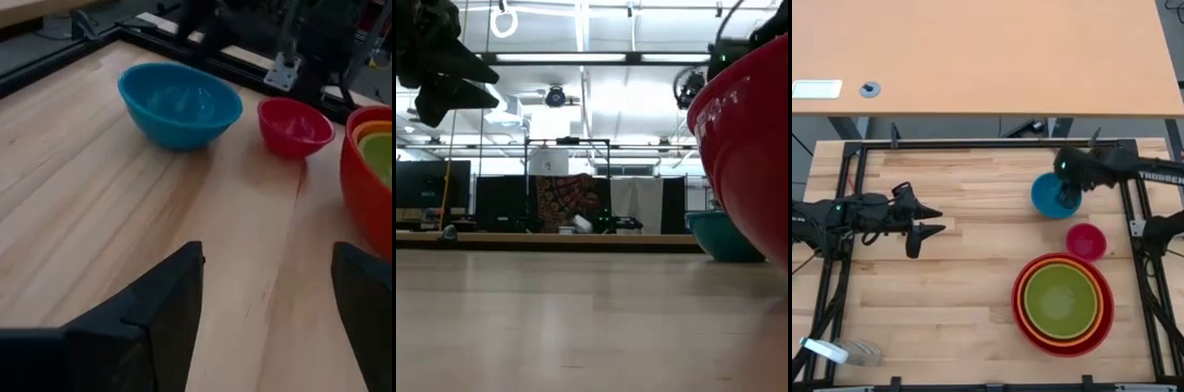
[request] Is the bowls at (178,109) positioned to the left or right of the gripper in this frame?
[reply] left
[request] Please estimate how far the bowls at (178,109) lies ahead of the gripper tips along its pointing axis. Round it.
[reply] 0.41 meters
